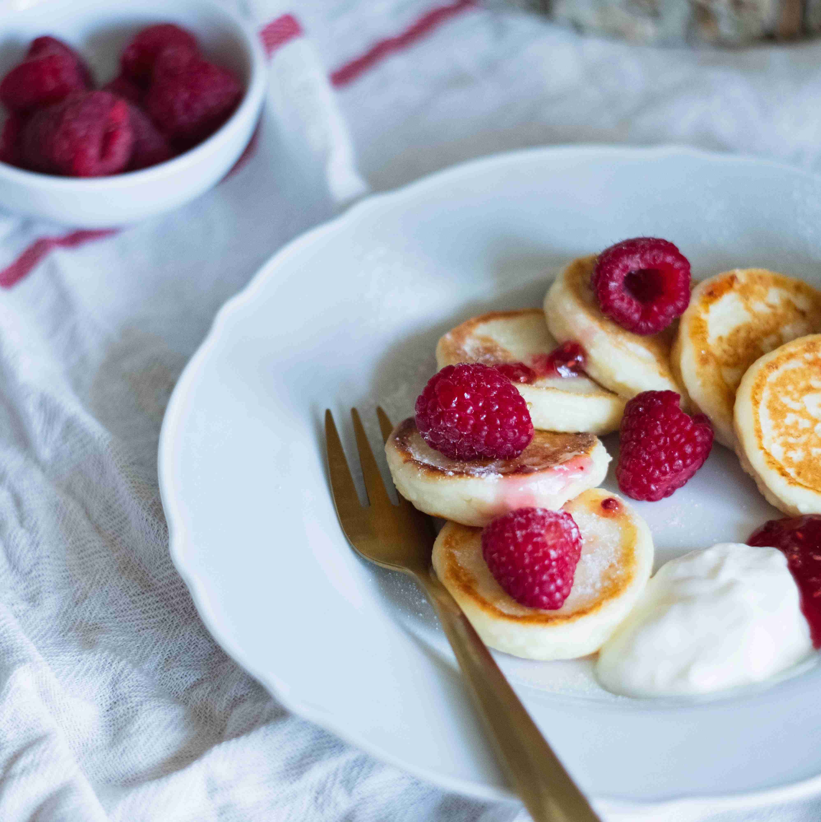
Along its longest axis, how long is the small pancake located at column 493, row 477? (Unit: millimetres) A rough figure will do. 45 millimetres.
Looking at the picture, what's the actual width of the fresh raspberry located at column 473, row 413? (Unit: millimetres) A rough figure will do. 20 millimetres.
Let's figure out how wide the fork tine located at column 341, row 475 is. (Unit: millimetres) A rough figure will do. 4 millimetres.
